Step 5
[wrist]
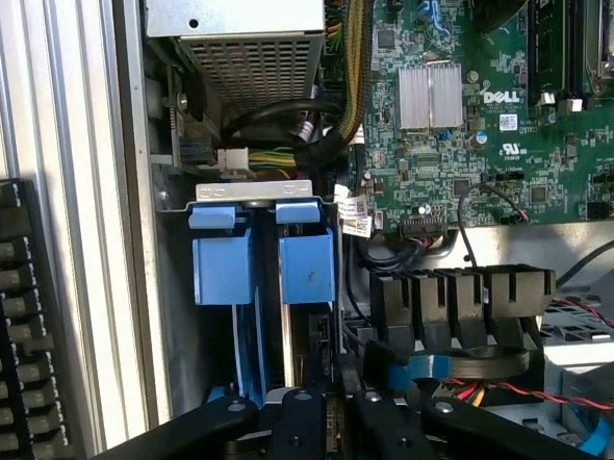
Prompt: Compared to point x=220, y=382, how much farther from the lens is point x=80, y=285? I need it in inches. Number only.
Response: 4.0

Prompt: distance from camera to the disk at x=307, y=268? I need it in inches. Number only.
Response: 6.3

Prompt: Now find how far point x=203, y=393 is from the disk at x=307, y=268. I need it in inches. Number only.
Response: 3.8

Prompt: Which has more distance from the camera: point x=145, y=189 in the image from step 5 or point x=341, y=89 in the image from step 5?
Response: point x=341, y=89 in the image from step 5

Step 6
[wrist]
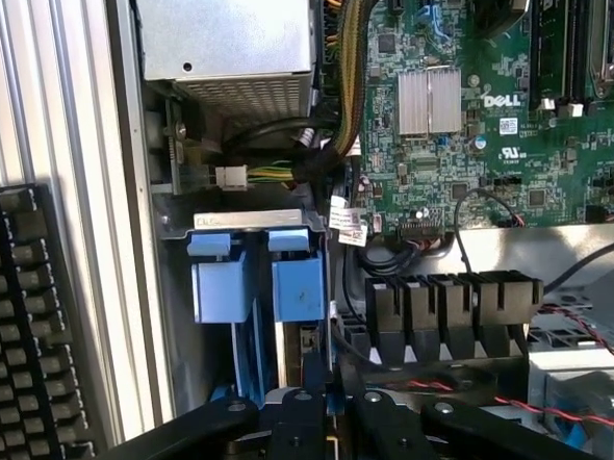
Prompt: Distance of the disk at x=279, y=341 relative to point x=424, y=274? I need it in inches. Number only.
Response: 7.0

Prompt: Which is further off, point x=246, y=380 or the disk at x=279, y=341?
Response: point x=246, y=380

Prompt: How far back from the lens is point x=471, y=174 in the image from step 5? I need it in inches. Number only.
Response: 11.9

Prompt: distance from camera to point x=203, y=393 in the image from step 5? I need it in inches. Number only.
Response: 8.0

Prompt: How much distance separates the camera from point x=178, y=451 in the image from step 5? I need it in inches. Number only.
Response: 3.4

